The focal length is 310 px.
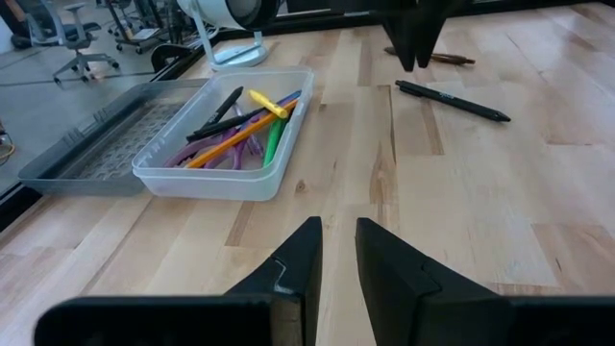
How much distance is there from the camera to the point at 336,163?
0.297 m

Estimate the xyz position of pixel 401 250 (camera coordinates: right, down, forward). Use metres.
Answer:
(0.023, 0.019, 0.079)

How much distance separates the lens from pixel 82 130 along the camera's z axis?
37.1 centimetres

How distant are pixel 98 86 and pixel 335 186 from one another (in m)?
3.432

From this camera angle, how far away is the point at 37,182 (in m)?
0.301

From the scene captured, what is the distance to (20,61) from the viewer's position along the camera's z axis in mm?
3781

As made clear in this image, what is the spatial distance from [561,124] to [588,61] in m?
0.157

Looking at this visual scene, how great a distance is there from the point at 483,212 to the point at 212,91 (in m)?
0.329

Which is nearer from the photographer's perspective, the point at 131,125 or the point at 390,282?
the point at 390,282

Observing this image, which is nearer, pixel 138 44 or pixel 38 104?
pixel 38 104

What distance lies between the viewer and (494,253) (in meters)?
0.203

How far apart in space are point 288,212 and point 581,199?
219mm

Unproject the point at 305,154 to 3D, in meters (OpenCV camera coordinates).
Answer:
(-0.005, -0.022, 0.317)

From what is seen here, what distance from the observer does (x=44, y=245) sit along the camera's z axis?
26.7 cm

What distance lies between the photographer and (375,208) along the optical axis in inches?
9.76

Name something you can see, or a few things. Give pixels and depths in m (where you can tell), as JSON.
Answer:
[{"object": "orange stick", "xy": [230, 143], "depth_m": 0.300}, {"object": "yellow pencil", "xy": [269, 104], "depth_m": 0.339}, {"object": "green pen", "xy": [272, 142]}]

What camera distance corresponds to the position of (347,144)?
0.318m

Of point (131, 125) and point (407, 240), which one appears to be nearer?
point (407, 240)
